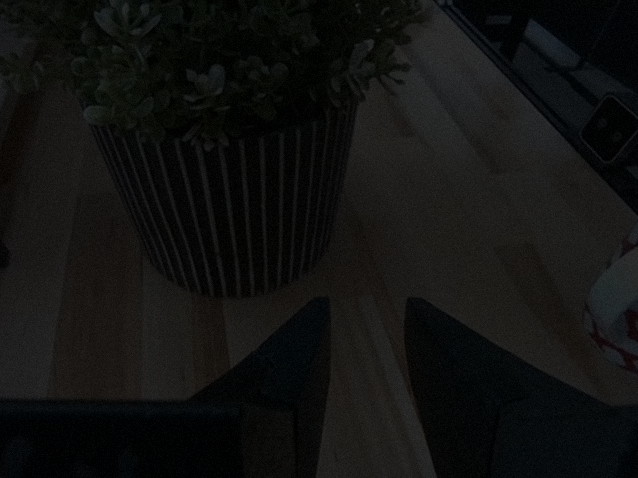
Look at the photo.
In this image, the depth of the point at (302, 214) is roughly 0.22m.
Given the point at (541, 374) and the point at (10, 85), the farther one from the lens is the point at (10, 85).
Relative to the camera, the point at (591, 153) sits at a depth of 0.36m.
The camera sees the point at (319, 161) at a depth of 0.20m.
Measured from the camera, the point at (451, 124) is 0.39m away.
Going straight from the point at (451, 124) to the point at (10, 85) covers 0.33m.
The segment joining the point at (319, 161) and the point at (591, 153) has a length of 0.28m.
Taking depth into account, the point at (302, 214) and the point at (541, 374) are 0.16m apart.
